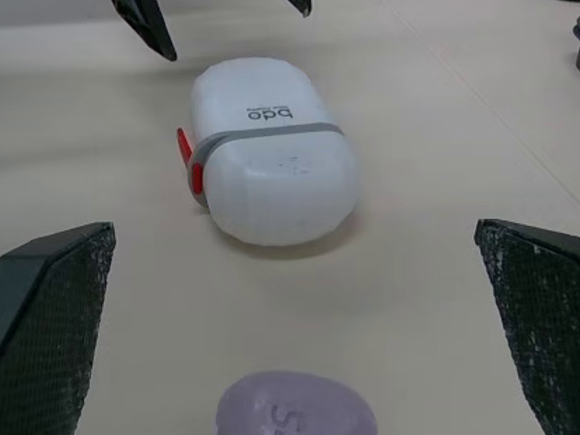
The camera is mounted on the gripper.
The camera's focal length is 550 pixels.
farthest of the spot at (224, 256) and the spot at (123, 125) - The spot at (123, 125).
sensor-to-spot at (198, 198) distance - 24.1cm.
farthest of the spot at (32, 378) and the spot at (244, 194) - The spot at (244, 194).
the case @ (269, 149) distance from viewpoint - 22.3cm.
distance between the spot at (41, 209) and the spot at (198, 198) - 7.4cm.
